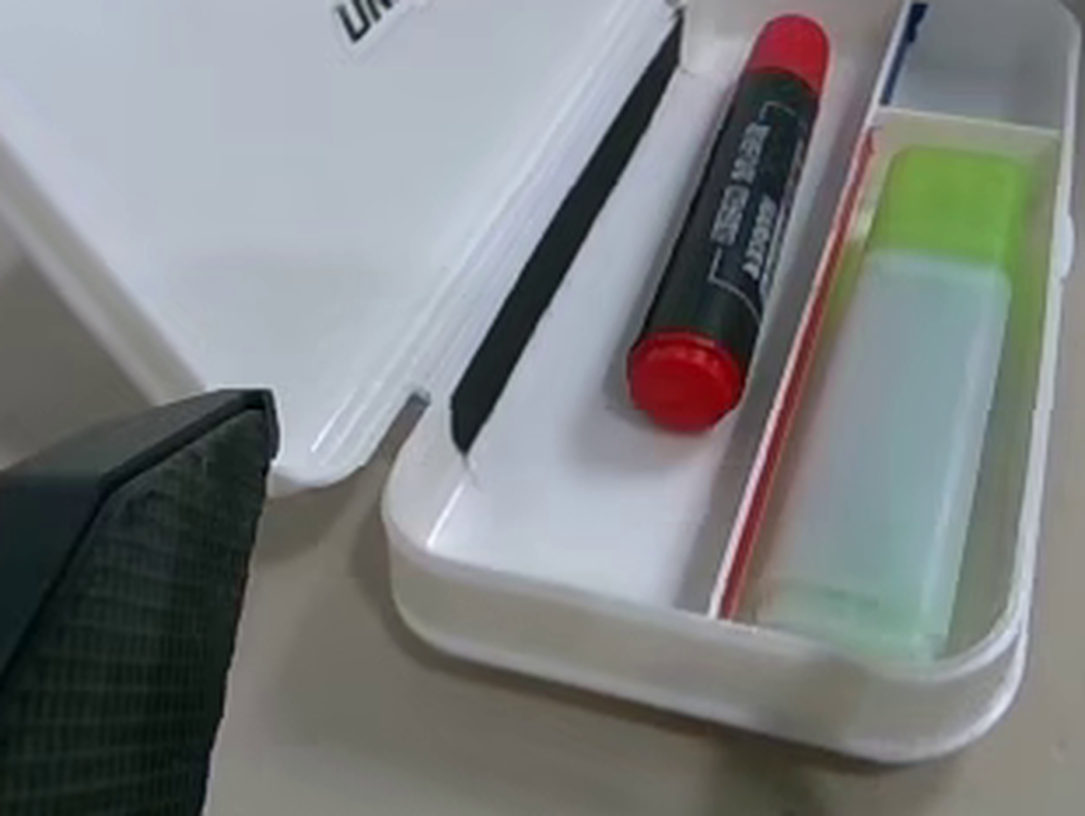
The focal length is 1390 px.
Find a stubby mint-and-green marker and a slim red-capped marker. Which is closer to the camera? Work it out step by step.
Stubby mint-and-green marker: pixel (908, 393), depth ≈ 21.1 cm
Slim red-capped marker: pixel (726, 225), depth ≈ 23.5 cm
Compare the depths: 21.1 < 23.5
Answer: stubby mint-and-green marker
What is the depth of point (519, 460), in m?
0.216
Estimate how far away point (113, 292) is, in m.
0.163
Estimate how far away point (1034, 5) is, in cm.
30.5
